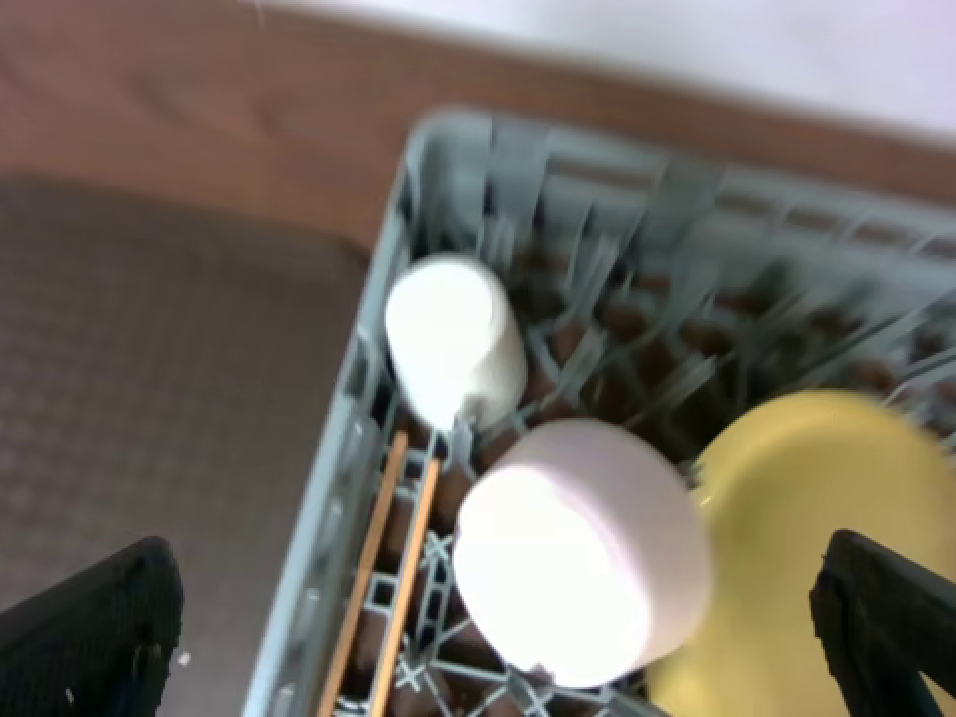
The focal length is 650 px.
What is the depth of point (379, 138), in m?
0.451
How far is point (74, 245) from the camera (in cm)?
40.9
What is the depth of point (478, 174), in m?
0.367
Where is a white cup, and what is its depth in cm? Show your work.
Position in the image: (582, 566)
Opposite edges: (524, 437), (632, 667)
Size in the image = sqrt((632 - 524)^2 + (667 - 437)^2) = 254 px
Actual size: about 10.2 cm
Depth = focal length * actual size / size in the image = 650 * 10.2 / 254 = 26.1 cm
